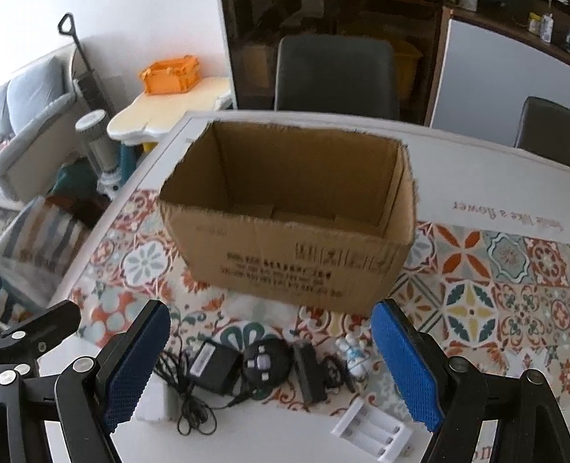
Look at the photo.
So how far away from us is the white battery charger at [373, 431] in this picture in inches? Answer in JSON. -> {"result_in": 9.7}
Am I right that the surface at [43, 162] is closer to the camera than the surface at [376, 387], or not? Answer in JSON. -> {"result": false}
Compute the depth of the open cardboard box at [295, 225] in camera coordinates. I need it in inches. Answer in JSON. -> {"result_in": 9.2}
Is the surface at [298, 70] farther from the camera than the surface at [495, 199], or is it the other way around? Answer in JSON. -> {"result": "surface at [298, 70]"}
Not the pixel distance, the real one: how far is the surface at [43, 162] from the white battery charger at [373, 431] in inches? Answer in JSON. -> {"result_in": 80.2}
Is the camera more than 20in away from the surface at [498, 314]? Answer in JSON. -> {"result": false}
